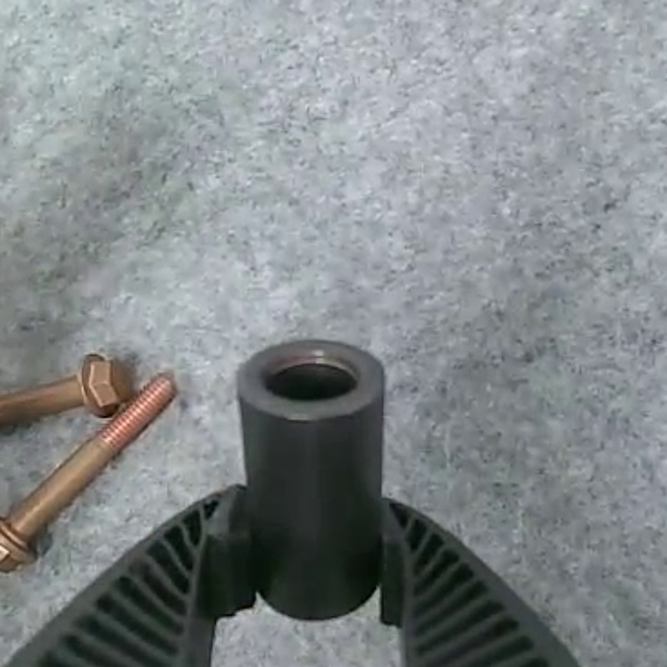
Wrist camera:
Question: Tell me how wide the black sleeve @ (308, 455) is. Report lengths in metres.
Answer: 0.019

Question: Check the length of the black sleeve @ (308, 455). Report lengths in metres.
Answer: 0.042

